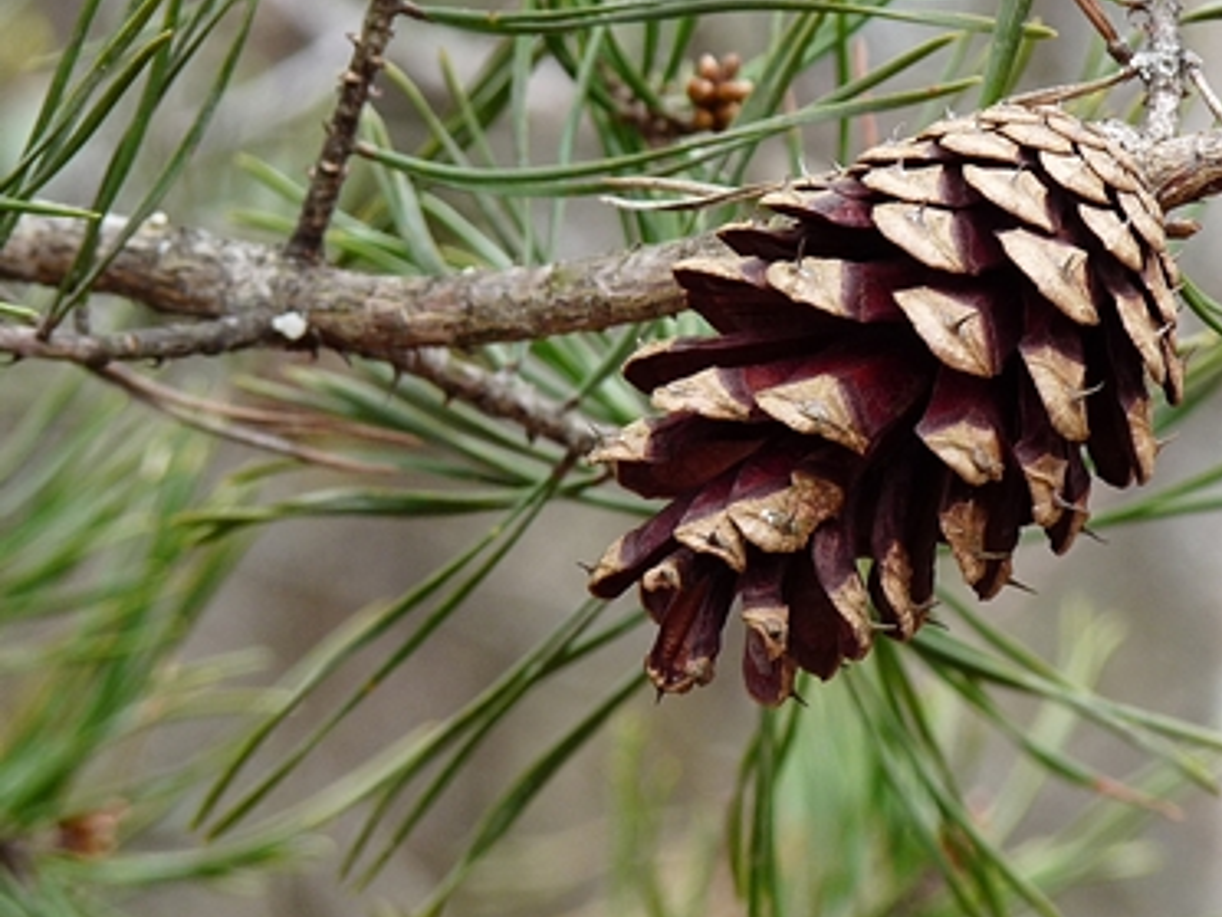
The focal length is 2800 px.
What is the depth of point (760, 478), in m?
0.224
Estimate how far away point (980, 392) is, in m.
0.225
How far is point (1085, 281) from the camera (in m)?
0.222
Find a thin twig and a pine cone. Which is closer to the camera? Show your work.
Thin twig: at (372, 34), depth ≈ 24.9 cm
Pine cone: at (895, 396), depth ≈ 22.6 cm
Compare the depths: 22.6 < 24.9
Answer: pine cone
